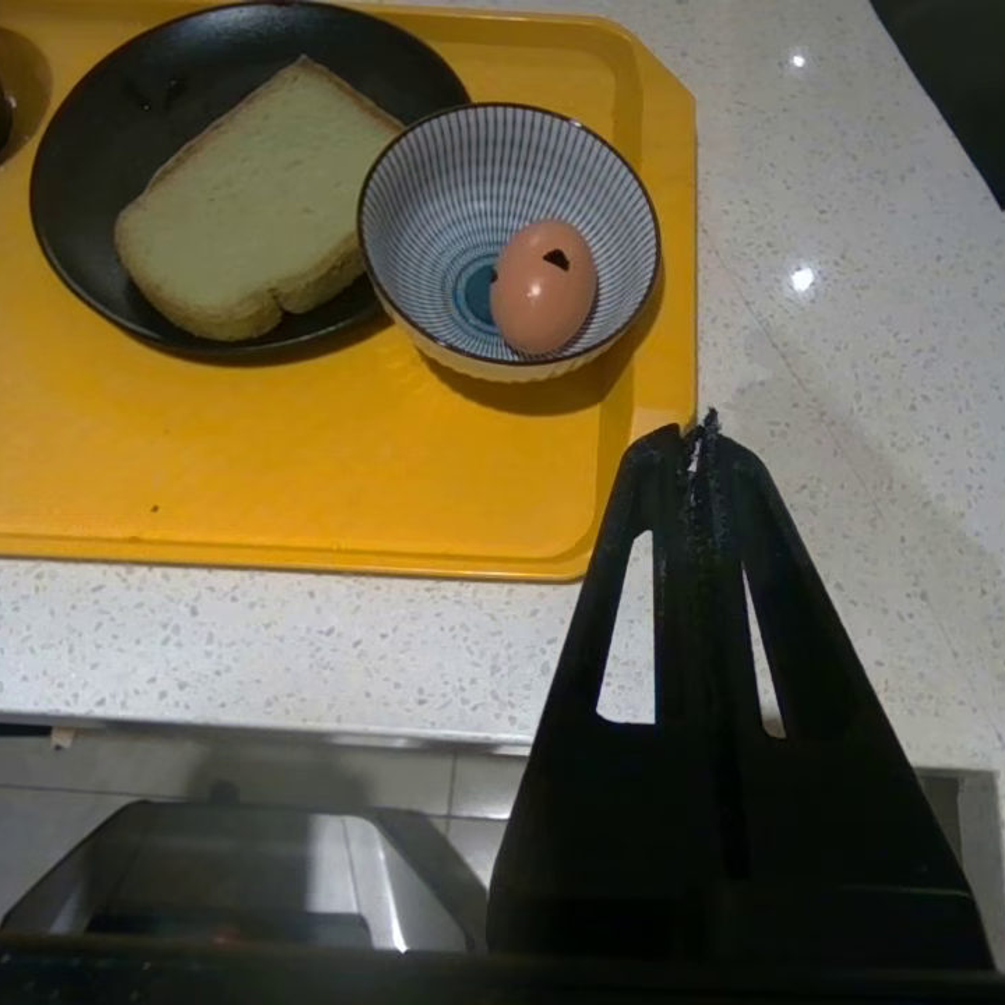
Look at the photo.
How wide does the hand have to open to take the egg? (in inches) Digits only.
1.6

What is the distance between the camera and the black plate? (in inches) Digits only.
17.1

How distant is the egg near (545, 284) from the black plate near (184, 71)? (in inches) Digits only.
9.3

